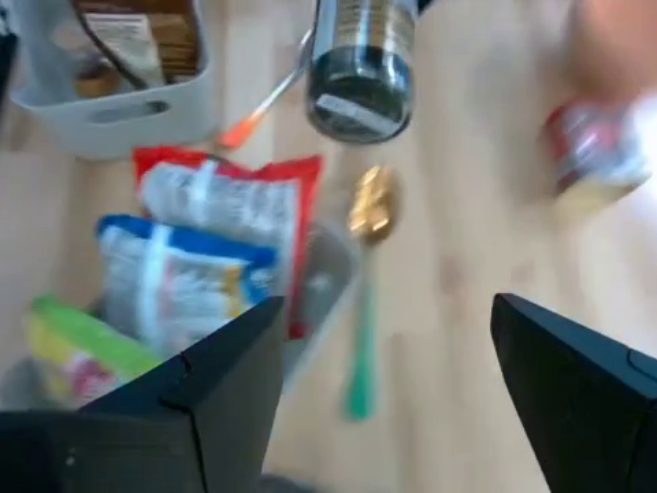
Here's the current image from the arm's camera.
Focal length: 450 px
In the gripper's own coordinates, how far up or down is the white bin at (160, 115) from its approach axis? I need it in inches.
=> In the tool frame, the vertical correction needed to align with the white bin at (160, 115) is 1.1 in up.
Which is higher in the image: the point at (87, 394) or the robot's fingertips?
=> The robot's fingertips are higher in the image.
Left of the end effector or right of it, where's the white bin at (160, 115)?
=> It's left for the white bin at (160, 115).
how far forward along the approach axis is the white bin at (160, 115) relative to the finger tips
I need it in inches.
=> The white bin at (160, 115): 10.2 in.
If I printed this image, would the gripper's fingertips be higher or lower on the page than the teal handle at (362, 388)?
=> The gripper's fingertips are higher in the image.
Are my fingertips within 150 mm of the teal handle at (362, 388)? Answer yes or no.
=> no
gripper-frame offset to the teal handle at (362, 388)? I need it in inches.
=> It's 0.3 in to the left, 6.6 in down and 7.2 in forward.
